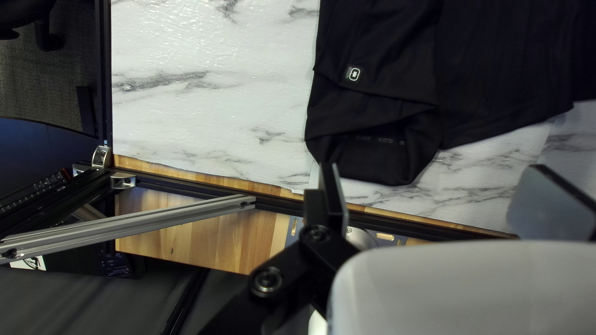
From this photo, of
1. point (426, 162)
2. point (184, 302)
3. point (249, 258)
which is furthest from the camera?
point (184, 302)

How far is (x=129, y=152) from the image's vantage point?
0.503m

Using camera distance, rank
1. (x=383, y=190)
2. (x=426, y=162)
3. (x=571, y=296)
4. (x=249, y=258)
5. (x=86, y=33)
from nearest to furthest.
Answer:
(x=571, y=296), (x=426, y=162), (x=383, y=190), (x=249, y=258), (x=86, y=33)

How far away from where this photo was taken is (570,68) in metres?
0.403

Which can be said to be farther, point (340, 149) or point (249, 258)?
point (249, 258)

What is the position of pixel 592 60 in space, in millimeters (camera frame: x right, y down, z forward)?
(370, -133, 397)

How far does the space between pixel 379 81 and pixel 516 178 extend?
0.250 metres

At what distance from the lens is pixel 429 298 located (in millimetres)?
67

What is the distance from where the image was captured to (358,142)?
46.5 centimetres

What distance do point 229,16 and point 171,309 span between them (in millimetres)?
756

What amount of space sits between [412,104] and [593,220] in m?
0.326

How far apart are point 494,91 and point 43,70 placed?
5.458ft

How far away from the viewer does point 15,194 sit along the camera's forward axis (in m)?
0.772

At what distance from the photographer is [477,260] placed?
7.5cm

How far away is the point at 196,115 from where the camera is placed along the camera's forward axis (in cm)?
47.6

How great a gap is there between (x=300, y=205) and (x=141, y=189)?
0.849 ft

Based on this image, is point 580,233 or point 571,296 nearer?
point 571,296

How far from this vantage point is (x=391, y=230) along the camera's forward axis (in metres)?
0.499

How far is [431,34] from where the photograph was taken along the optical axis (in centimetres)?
40.5

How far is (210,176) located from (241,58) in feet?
0.600

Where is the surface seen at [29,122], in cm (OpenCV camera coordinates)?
(-56.4, -10.3, 71.0)

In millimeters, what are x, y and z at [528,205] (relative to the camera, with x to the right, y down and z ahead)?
(102, 15, 139)

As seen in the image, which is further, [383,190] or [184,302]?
[184,302]
